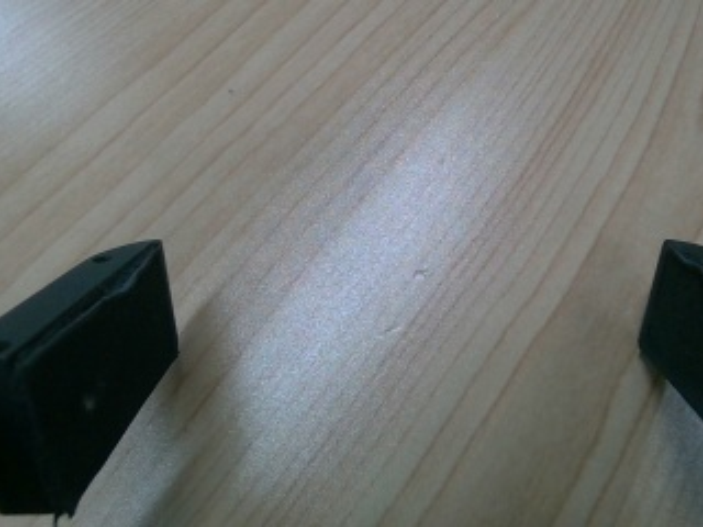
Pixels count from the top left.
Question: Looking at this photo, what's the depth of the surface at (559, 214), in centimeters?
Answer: 10.7

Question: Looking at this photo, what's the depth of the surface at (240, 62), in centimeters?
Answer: 13.3

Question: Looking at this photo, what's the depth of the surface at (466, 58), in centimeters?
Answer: 12.8

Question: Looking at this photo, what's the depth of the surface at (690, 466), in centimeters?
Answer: 8.5

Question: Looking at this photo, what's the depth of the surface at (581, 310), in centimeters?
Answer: 9.8

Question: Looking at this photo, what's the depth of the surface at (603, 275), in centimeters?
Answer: 10.0

